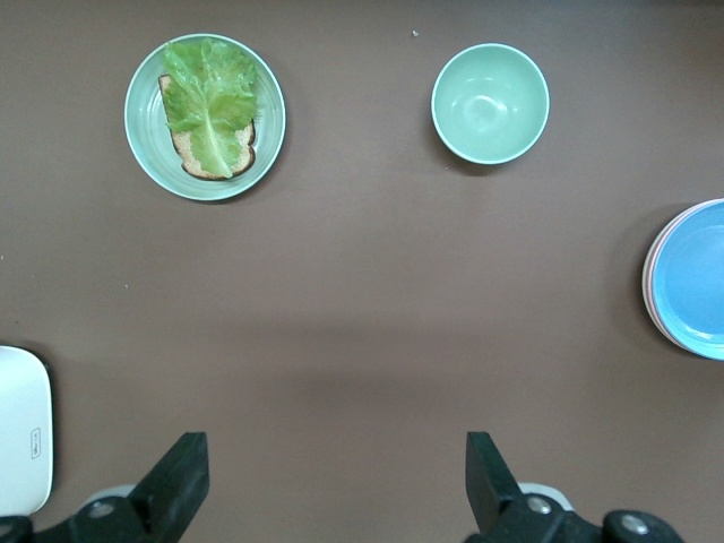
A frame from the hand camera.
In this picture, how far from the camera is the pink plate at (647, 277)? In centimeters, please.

Somewhere near 53.8 cm.

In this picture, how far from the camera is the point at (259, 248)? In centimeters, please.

Somewhere near 57.1 cm.

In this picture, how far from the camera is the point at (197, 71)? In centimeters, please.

Somewhere near 52.5 cm.

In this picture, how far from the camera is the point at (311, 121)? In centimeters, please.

Somewhere near 55.5 cm.

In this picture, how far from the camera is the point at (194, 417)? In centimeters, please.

Somewhere near 59.5 cm.

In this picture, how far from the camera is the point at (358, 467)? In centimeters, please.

Somewhere near 59.4 cm.

